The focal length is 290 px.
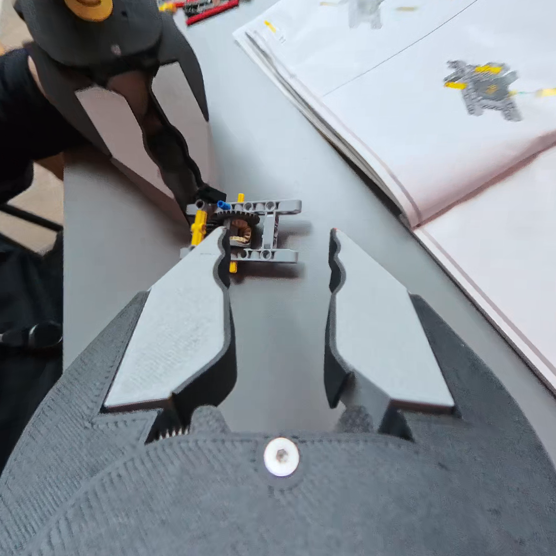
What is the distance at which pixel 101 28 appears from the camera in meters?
0.16

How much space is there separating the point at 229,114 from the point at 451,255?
209 mm

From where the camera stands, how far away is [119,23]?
0.542 feet

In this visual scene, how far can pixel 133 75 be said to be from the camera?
18.8 centimetres

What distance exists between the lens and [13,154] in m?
0.31

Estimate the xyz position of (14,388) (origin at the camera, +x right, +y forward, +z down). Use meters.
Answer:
(-0.222, 0.252, 0.091)

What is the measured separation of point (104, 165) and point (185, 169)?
0.334 feet

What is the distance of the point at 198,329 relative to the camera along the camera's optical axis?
3.17 inches

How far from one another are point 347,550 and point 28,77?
0.37 m

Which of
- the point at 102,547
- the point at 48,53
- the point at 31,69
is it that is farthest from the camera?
the point at 31,69

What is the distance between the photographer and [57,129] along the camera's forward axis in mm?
283

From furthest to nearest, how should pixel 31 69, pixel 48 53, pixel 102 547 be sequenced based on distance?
1. pixel 31 69
2. pixel 48 53
3. pixel 102 547

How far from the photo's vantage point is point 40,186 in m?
1.52

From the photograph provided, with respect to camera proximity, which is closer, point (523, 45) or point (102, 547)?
point (102, 547)

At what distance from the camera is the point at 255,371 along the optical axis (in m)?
0.18

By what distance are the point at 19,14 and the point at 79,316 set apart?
0.20 metres

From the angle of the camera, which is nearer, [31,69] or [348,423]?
[348,423]

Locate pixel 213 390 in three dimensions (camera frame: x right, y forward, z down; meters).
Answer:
(-0.015, 0.072, 0.027)

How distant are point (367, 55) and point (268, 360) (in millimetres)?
232

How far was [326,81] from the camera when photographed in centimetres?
20.9

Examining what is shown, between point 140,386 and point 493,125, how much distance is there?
0.21 meters

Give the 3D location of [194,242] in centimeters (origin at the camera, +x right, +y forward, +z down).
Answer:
(-5.5, 19.1, -2.5)
